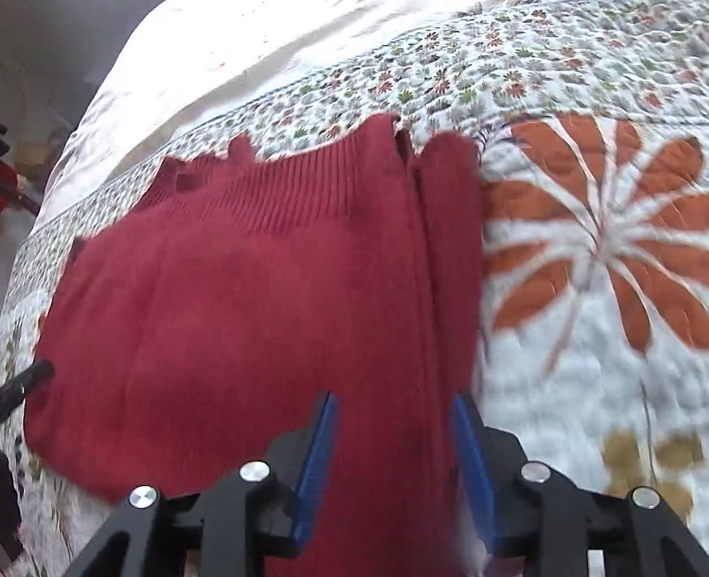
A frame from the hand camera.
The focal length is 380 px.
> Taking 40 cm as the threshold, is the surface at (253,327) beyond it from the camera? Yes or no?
no
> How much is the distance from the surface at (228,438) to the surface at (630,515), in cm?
20.9 cm
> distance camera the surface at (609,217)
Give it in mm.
148 mm
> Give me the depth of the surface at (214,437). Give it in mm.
211 mm
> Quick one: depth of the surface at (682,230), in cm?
13.7 cm
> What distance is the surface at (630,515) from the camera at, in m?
0.052 m
